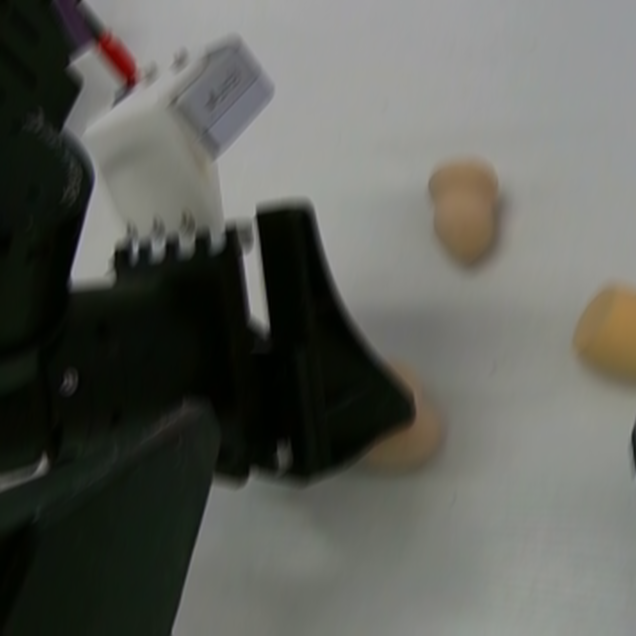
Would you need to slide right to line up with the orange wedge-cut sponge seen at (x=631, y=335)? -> yes
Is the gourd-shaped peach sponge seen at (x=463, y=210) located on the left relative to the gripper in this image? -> no
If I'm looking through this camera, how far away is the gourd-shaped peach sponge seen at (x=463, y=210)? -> The camera is 37.0 centimetres from the gourd-shaped peach sponge seen at (x=463, y=210).
